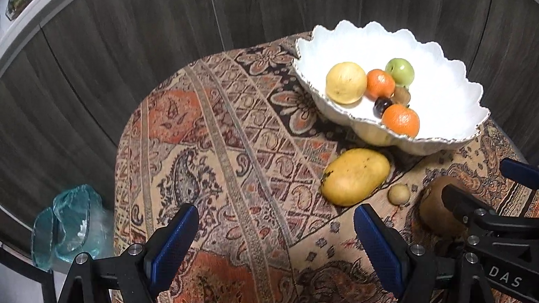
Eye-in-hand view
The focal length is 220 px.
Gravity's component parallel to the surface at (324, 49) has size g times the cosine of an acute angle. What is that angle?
41°
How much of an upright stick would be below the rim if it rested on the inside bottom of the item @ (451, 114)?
6.1 cm
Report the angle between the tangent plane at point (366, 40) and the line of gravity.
42°
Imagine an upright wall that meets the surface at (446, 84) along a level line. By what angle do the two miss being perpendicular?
51°
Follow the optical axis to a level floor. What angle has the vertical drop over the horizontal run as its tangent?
52°
